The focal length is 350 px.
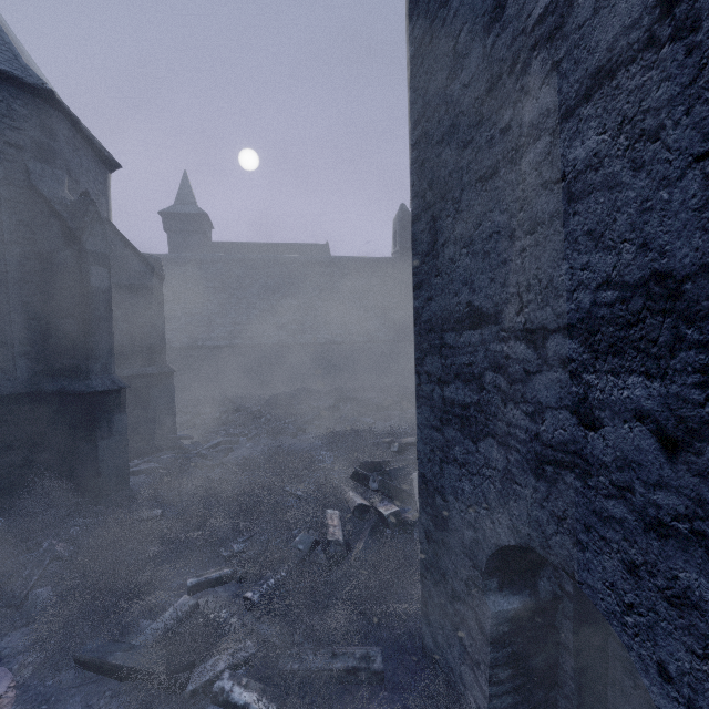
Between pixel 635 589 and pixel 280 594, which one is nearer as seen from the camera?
pixel 635 589

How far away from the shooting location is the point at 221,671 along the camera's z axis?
3.16m

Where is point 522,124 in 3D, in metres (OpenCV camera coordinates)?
(0.85, -1.16, 1.79)

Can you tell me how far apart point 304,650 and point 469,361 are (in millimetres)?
3025

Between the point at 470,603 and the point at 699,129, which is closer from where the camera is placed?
the point at 699,129

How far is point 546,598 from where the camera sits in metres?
2.33

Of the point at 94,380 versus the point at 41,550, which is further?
the point at 94,380

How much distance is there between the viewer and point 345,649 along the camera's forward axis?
10.7ft

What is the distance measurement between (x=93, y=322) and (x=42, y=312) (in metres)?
0.95

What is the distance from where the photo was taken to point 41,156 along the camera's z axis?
6.25 metres

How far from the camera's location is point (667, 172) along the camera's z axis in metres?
1.15

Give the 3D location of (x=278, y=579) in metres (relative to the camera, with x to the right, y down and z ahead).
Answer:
(-0.84, 2.49, 3.92)

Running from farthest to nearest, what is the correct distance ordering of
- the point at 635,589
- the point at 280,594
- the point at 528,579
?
the point at 280,594 → the point at 528,579 → the point at 635,589

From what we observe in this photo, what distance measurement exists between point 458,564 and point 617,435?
5.95 ft

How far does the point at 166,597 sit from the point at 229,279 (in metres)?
21.4

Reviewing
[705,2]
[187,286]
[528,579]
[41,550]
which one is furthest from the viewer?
[187,286]

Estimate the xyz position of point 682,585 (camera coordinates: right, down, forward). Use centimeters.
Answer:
(107, 75, 115)

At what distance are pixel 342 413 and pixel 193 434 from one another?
5.01 m

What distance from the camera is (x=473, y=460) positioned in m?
2.37

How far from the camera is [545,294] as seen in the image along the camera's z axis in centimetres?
168

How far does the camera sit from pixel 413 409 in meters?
14.2

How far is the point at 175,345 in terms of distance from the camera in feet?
59.9

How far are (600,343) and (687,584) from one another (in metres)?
0.83
